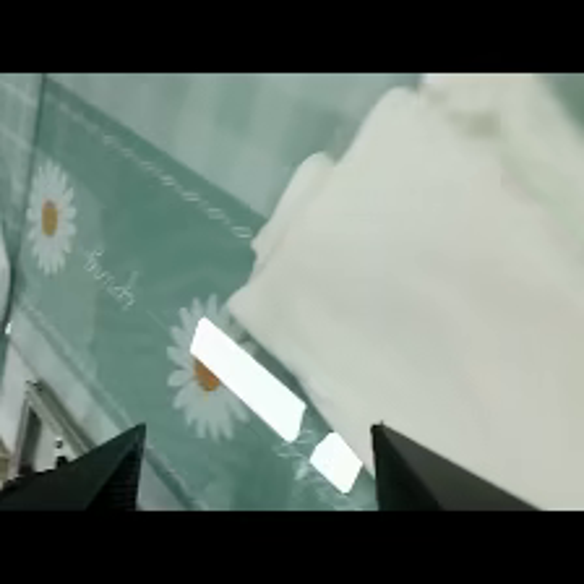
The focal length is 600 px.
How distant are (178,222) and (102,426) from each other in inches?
10.14

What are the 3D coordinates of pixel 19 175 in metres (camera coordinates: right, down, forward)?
(-0.287, -0.182, 0.733)

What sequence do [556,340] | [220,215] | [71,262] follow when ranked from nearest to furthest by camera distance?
[556,340] → [220,215] → [71,262]

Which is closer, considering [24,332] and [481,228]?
[481,228]

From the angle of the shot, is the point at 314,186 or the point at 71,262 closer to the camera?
the point at 314,186

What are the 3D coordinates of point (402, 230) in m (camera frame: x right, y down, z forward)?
(0.087, -0.055, 0.350)

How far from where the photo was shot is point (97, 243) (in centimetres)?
61.4

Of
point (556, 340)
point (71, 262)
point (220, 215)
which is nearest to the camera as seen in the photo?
point (556, 340)

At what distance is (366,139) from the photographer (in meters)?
0.36

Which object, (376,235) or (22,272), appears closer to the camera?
(376,235)

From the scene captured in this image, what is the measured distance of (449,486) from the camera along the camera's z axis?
5.70 inches

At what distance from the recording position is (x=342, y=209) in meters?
0.38

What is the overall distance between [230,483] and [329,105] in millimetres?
306

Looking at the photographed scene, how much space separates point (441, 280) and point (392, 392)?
0.257 ft

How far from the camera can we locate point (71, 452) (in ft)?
2.25

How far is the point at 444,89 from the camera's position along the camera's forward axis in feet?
1.03

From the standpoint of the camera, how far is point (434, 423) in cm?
35.4

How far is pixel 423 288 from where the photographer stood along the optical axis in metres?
0.35

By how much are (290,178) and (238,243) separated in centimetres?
7.2

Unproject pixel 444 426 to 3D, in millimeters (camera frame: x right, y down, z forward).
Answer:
(112, 60, 350)

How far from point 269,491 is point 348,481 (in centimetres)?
8.1

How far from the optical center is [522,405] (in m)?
0.32

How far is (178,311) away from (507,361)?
29.0 cm
